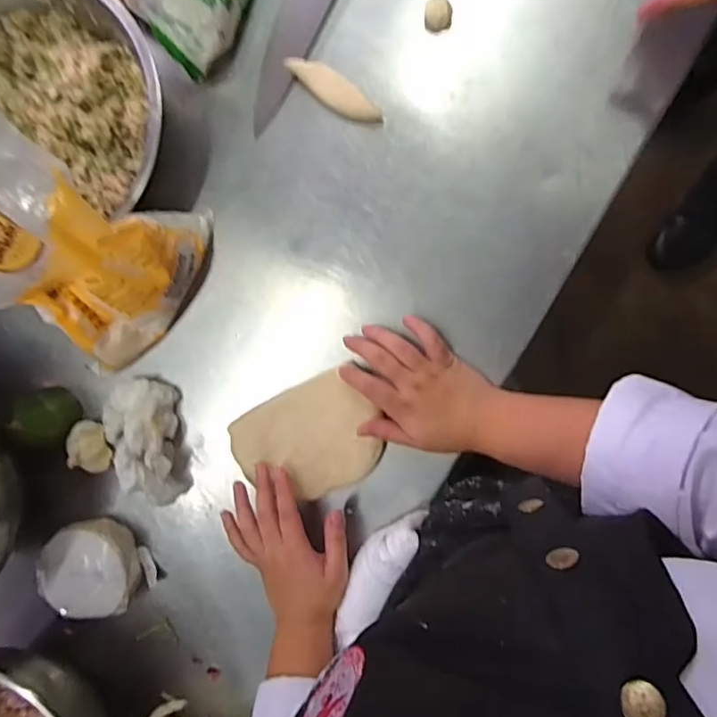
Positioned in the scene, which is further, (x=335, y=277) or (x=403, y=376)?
(x=335, y=277)

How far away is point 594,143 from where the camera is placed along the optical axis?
497mm

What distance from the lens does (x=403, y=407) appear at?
483 mm

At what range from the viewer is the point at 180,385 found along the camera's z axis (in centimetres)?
55.7

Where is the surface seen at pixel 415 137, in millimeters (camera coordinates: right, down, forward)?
(52, -203, 516)

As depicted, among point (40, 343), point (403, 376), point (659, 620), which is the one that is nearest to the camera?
point (659, 620)

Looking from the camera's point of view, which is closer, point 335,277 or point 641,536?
point 641,536

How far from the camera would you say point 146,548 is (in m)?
0.571

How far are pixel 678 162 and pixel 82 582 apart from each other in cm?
130.5

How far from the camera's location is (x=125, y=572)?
54.7 cm

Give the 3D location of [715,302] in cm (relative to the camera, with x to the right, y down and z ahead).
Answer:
(81.9, -12.8, 129.0)

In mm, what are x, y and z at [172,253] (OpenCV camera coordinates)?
(-161, -91, 487)

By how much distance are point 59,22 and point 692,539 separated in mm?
663

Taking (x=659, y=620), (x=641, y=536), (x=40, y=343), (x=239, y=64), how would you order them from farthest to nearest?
(x=40, y=343) → (x=239, y=64) → (x=641, y=536) → (x=659, y=620)

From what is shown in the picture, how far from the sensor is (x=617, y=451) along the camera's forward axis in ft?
1.265

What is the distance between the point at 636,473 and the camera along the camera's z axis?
1.202 feet

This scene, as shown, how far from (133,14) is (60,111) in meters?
0.112

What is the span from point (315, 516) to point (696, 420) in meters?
0.342

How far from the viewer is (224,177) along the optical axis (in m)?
0.542

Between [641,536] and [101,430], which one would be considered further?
[101,430]

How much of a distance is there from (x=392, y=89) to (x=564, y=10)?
164 mm

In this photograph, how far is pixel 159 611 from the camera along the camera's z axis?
0.568 metres

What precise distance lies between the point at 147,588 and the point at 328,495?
0.214 metres
